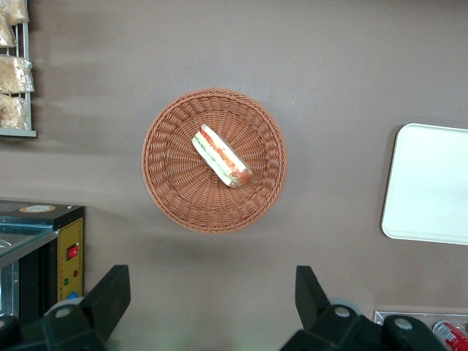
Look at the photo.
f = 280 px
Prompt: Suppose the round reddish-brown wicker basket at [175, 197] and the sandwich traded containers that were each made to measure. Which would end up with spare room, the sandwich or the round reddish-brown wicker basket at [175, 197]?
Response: the sandwich

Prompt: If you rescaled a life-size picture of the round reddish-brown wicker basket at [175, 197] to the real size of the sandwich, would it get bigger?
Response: no

